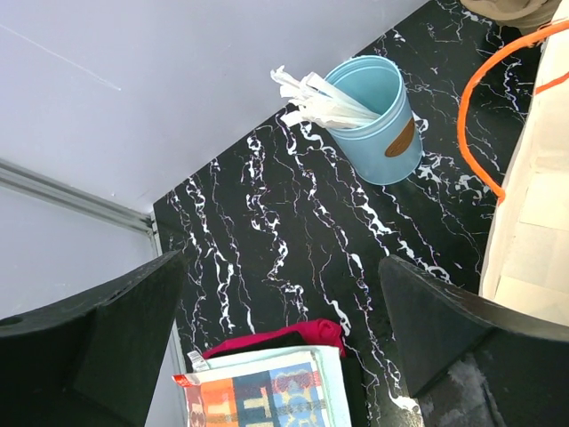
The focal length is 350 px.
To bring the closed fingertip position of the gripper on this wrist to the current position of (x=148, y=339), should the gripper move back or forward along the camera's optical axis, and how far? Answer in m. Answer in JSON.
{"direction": "back", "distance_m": 0.037}

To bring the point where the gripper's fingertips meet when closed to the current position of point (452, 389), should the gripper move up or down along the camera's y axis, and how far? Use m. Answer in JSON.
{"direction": "down", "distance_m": 0.024}

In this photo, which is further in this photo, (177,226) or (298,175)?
(177,226)

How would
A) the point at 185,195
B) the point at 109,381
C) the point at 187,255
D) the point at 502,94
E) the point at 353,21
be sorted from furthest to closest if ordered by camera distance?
the point at 185,195, the point at 187,255, the point at 353,21, the point at 502,94, the point at 109,381

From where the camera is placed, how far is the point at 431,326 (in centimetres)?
9.9

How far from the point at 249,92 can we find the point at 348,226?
11.71 inches

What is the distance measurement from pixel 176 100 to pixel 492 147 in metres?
0.485

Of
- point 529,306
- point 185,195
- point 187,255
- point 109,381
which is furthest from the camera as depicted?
point 185,195

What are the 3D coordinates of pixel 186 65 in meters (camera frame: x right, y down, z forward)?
(-0.153, -0.233, 0.530)

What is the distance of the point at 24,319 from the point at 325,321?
425mm

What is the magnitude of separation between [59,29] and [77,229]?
13.29 inches

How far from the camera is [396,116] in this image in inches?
15.45

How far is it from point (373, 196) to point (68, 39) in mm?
466

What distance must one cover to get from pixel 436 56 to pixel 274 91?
0.907 ft

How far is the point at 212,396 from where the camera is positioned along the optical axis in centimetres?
47.1

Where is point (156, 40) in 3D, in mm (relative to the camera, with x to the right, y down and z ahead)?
(-183, -248, 484)

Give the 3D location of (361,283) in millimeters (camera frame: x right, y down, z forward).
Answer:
(107, 94, 490)

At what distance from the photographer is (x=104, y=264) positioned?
637mm

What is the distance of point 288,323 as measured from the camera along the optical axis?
52.3cm

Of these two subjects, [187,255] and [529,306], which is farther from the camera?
[187,255]

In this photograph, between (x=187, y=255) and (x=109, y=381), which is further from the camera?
(x=187, y=255)

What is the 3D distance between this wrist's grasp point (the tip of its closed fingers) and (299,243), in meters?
0.411

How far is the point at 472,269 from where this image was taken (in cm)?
42.9

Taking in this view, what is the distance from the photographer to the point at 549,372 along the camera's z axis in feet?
0.182

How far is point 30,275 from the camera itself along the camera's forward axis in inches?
20.10

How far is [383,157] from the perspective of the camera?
17.57 inches

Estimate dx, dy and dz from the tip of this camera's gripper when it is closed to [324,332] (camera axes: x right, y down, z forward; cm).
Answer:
(5.3, 13.5, 31.4)
